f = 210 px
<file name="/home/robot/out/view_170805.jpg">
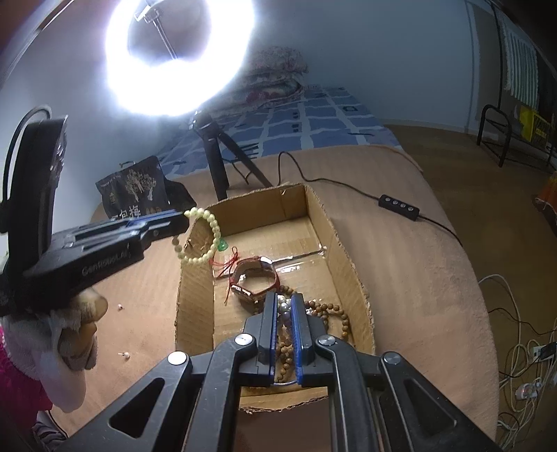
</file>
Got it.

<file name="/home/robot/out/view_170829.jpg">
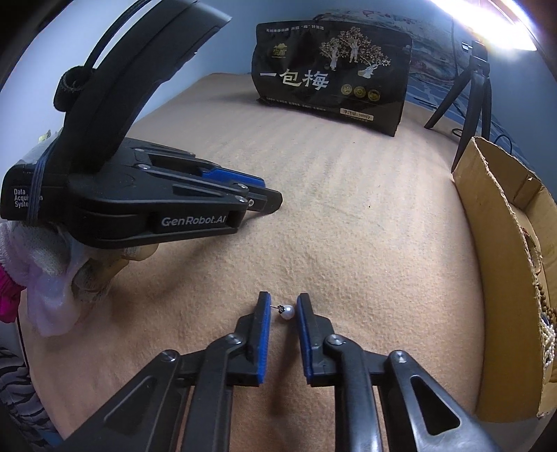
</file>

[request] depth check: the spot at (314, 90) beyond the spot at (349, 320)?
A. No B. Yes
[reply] B
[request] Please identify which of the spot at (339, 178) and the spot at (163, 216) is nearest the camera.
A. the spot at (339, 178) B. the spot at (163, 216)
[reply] B
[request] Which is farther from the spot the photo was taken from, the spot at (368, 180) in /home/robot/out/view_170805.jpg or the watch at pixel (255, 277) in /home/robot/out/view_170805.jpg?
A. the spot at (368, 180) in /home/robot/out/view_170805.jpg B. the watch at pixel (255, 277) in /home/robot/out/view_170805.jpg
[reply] A
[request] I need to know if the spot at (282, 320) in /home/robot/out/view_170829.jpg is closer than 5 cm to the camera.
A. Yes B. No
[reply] B
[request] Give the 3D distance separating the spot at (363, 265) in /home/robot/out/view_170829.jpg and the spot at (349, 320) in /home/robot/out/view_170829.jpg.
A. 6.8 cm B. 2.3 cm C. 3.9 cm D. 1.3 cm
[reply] C
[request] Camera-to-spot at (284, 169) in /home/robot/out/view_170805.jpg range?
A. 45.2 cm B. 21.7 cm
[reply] A
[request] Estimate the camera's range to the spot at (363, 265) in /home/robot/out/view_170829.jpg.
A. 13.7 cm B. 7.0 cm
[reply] A
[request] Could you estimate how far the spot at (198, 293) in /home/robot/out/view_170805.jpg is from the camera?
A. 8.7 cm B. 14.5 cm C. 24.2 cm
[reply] C
